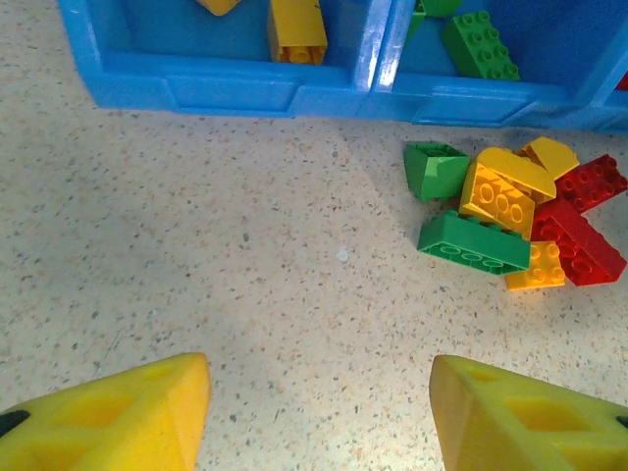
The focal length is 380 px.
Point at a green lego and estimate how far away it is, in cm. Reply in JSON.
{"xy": [478, 53], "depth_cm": 28.5}
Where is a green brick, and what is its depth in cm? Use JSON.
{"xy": [435, 166], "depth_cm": 24.8}
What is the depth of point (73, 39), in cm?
17.4
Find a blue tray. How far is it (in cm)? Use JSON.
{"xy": [406, 85], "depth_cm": 22.3}
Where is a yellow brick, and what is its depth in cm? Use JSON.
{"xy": [297, 39], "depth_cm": 24.1}
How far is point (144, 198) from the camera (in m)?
0.232
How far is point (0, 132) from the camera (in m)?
0.223
